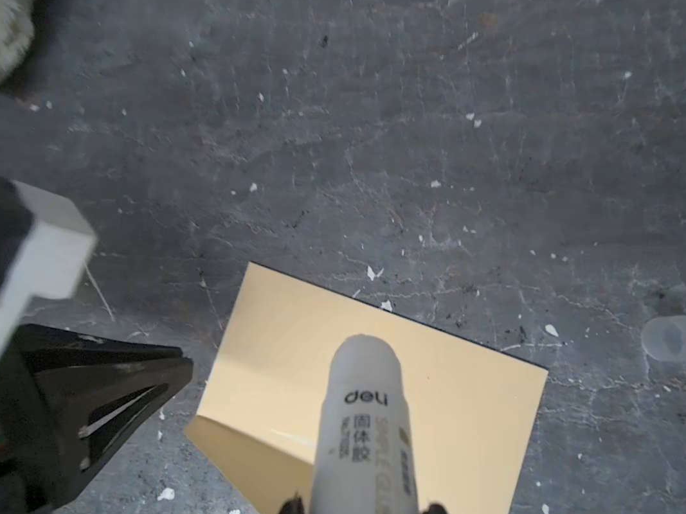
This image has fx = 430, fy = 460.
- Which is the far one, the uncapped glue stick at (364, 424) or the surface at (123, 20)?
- The surface at (123, 20)
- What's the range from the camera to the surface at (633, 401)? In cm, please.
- Approximately 25.8 cm
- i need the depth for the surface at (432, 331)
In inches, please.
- Approximately 11.5 in
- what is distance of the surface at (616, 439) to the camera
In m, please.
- Approximately 0.256 m
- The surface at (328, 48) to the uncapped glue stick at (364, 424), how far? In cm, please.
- Approximately 31.0 cm
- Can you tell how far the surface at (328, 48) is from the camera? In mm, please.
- Approximately 348 mm
